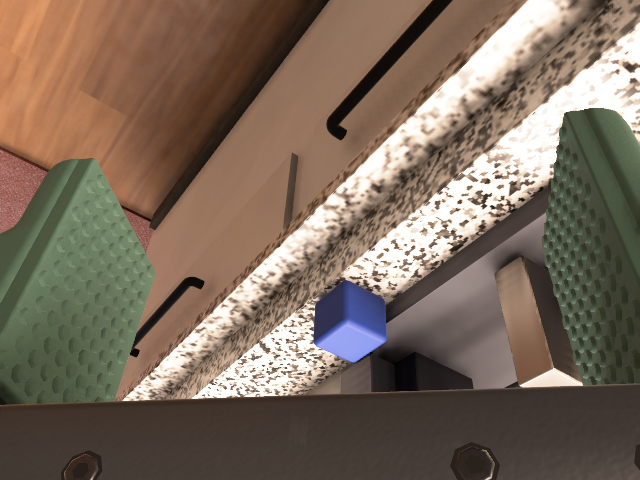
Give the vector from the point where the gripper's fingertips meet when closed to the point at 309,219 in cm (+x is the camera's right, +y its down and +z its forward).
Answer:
(-1.2, -1.1, 40.7)

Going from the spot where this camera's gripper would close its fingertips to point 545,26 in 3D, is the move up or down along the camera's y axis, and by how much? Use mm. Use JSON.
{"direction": "up", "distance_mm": 137}

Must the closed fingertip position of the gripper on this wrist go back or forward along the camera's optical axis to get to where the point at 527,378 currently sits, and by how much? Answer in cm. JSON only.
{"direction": "forward", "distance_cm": 27.0}

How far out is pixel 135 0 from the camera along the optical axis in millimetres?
1292

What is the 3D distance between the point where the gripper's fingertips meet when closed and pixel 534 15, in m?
0.33

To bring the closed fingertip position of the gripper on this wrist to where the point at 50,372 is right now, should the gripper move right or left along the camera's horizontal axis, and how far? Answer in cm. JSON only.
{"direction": "left", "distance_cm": 4.9}

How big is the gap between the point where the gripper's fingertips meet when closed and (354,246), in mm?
393

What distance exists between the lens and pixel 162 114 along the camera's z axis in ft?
4.94

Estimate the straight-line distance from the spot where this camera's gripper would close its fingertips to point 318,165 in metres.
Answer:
0.67

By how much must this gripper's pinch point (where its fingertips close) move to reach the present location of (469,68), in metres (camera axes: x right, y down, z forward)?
(0.106, -0.116, 0.292)

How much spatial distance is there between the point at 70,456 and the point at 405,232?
0.43m

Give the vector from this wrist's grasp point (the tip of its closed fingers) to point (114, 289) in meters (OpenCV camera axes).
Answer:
(-0.047, 0.019, -0.002)

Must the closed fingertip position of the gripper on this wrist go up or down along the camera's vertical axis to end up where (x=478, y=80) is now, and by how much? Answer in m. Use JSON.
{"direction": "up", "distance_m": 0.109}

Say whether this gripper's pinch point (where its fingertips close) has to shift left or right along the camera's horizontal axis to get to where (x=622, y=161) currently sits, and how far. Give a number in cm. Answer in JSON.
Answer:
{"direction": "right", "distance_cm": 4.8}

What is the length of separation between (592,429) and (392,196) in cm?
45.0

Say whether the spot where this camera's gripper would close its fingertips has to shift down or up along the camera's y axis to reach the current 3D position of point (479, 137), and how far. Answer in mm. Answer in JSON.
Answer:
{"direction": "up", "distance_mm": 68}

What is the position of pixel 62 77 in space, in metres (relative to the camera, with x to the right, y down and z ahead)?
(-0.634, -0.400, 1.439)

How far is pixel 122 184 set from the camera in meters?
1.68

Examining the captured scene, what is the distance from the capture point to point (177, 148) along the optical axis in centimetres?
158.2

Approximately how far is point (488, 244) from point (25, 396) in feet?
1.36
